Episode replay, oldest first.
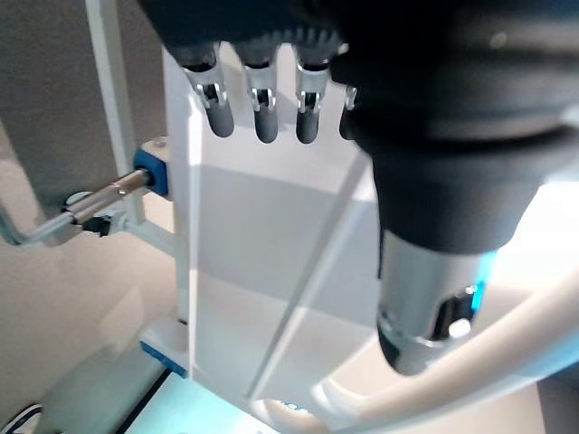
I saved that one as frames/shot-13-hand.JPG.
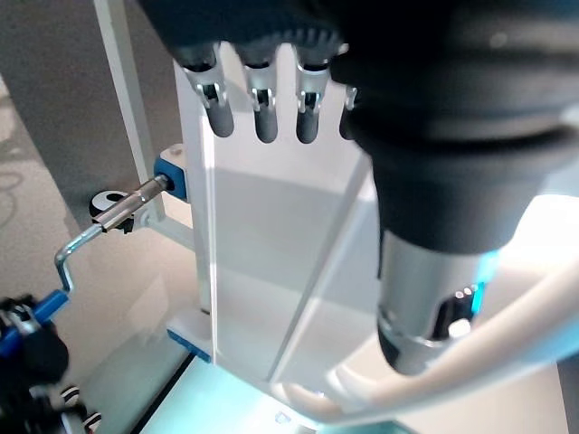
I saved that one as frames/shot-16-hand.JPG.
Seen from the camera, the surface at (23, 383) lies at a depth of 27.5 centimeters.
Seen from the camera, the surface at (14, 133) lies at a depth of 46.1 centimeters.
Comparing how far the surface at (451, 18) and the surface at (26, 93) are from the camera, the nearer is the surface at (451, 18).
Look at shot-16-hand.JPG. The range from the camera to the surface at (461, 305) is 7.7 centimeters.
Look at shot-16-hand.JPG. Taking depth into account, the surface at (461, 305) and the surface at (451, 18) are 6.6 centimeters apart.
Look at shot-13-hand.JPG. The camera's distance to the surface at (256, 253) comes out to 23.8 centimeters.
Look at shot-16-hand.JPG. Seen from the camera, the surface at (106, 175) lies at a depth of 64.0 centimeters.
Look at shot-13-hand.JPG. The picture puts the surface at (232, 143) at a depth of 19.1 centimeters.
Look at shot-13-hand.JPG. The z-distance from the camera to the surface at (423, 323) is 8.1 centimeters.
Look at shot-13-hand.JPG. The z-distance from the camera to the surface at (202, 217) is 24.3 centimeters.
